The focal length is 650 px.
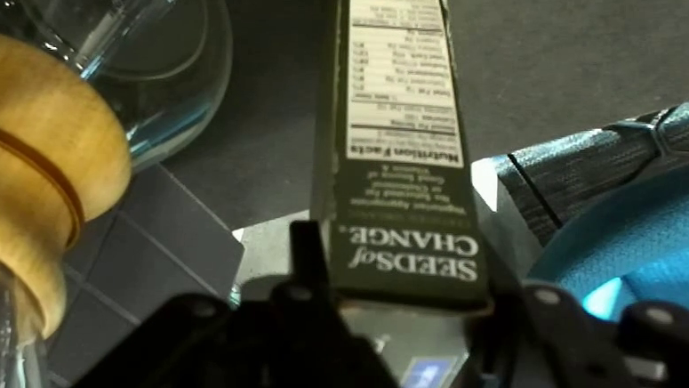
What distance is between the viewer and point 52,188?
8.01 inches

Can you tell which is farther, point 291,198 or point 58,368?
point 291,198

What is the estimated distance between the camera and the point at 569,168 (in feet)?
5.11

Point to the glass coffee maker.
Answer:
[12,118]

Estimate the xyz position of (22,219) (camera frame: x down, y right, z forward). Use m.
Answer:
(0.008, -0.096, 0.185)

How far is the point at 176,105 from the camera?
0.955 ft

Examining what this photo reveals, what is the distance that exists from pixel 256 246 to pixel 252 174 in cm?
9.2

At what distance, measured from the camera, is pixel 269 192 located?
394 mm

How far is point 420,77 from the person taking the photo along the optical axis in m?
0.18

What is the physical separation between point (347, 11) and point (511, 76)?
0.13m

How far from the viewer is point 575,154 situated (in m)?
1.52

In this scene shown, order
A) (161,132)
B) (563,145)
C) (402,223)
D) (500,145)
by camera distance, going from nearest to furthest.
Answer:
1. (402,223)
2. (161,132)
3. (500,145)
4. (563,145)

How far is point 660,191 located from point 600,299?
1.269 ft

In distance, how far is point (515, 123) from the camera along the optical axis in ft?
1.08

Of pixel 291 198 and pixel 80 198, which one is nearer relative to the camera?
pixel 80 198

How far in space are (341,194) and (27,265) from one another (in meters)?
0.10

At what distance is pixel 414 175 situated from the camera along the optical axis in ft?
0.52

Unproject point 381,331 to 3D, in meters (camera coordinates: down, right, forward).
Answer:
(0.030, 0.008, 0.142)
